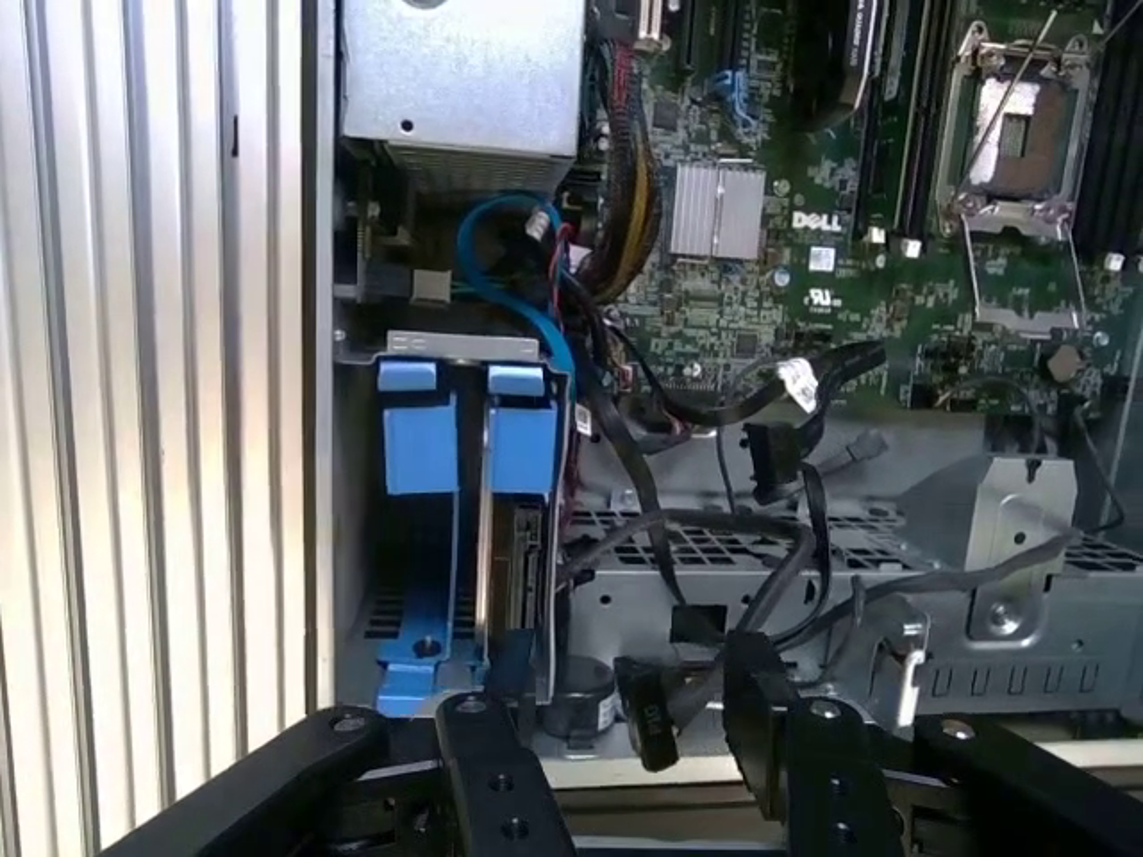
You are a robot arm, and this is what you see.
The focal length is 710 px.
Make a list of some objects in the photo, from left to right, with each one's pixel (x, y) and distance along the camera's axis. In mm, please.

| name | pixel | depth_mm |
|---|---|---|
| silver heat sink | [467, 97] | 185 |
| blue cable | [472, 272] | 266 |
| black cable | [570, 286] | 263 |
| black cable | [611, 424] | 251 |
| black RAM slot | [686, 27] | 316 |
| black cable | [692, 698] | 175 |
| black cable | [750, 524] | 345 |
| black cable | [813, 481] | 312 |
| green motherboard | [831, 266] | 354 |
| black cable | [845, 363] | 357 |
| black cable | [858, 602] | 256 |
| black RAM slot | [872, 168] | 338 |
| black RAM slot | [934, 61] | 332 |
| black cable | [952, 581] | 269 |
| metal CPU socket | [1017, 120] | 351 |

